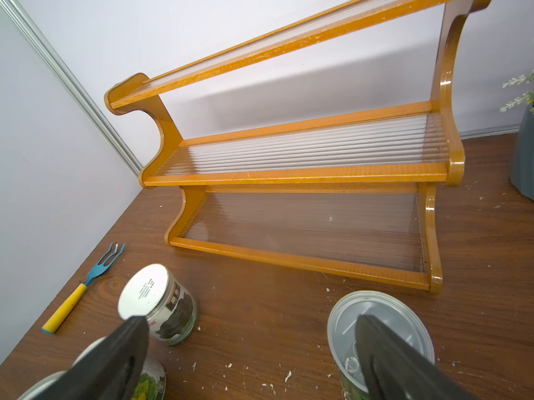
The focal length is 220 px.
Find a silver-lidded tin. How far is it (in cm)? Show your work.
Position in the image: (155, 296)
Edge pixels: (127, 283), (195, 324)
Size in the image = √((195 − 127)² + (324 − 283)²) = 79 px
True size ≈ 12.5 cm
Distance from the camera = focal length × true size / size in the image = 220 × 12.5 / 79 = 34.8 cm
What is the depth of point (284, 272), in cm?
39.0
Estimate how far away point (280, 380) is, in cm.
29.0
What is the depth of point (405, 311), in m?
0.189
